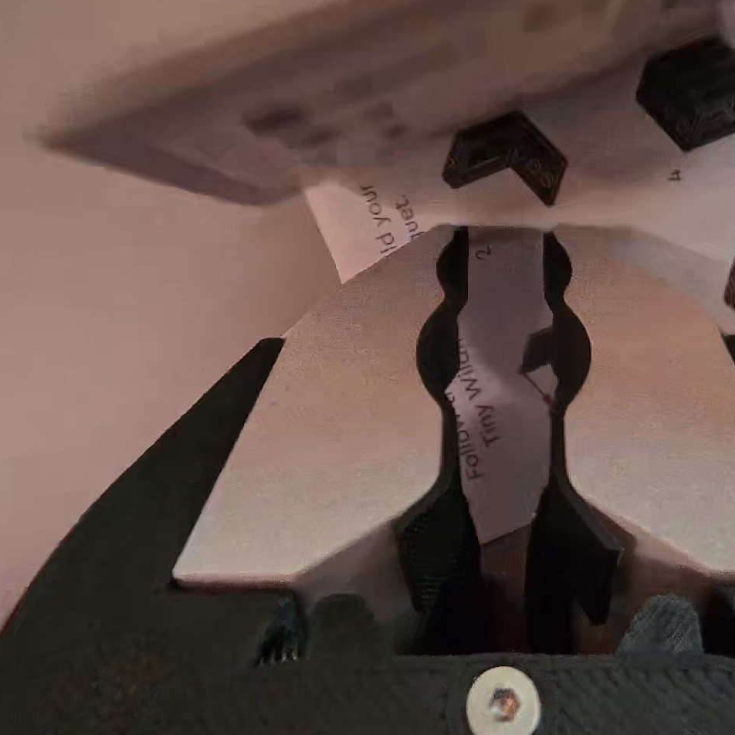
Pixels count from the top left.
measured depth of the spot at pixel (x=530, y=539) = 147 millimetres
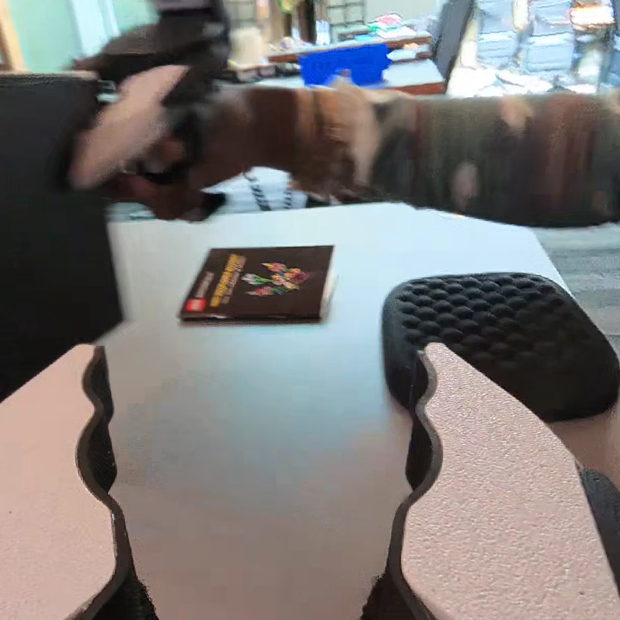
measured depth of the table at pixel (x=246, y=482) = 269 millimetres
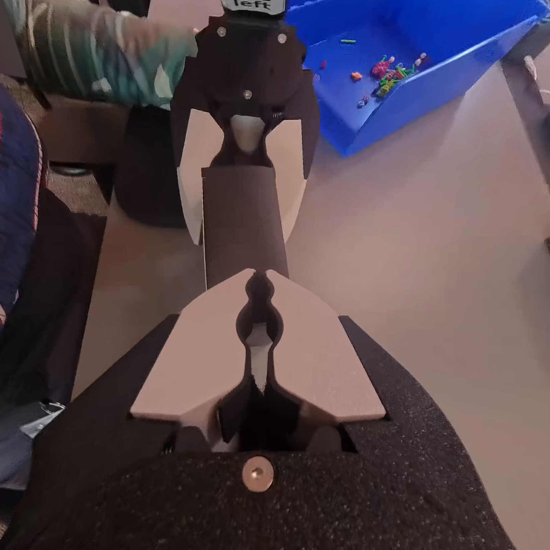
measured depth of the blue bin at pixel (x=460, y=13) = 407 millimetres
